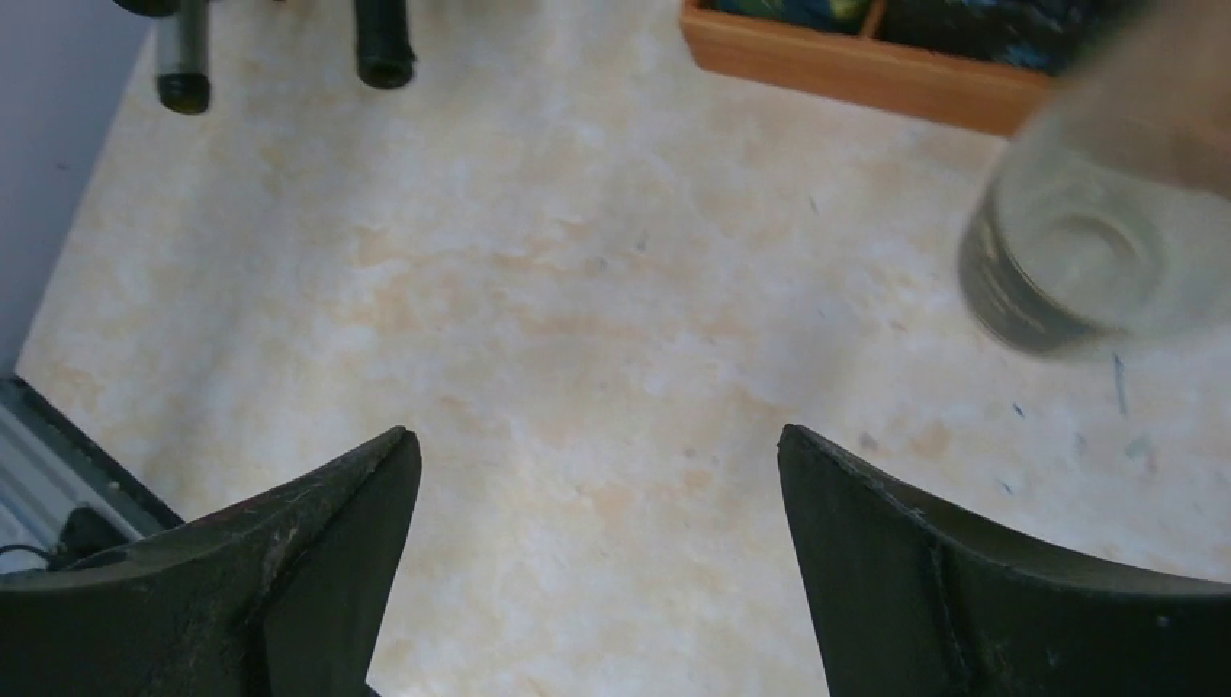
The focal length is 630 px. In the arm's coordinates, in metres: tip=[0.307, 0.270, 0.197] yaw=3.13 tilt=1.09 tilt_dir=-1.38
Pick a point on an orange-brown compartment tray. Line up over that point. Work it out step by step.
Orange-brown compartment tray: at (942, 87)
Going straight down, the gripper lands at: (735, 455)
Gap right in the picture ~ 0.103 m
Gap up in the picture ~ 0.154 m
Picture right, in the arm's axes = (cos(yaw), sin(yaw)) = (cos(3.13), sin(3.13)) = (-1.000, 0.012)
Picture up, in the arm's axes = (-sin(yaw), cos(yaw)) = (-0.012, -1.000)
Move = gap right * picture right + gap up * picture up = 0.103 * (-1.000, 0.012) + 0.154 * (-0.012, -1.000) = (-0.105, -0.153) m
New position = tip + move = (0.307, 0.270) + (-0.105, -0.153) = (0.202, 0.117) m
Distance to move = sqrt((-0.105)**2 + (-0.153)**2) = 0.186 m
Lined up before the move (within 0.02 m)? 0.186 >= 0.02, so no
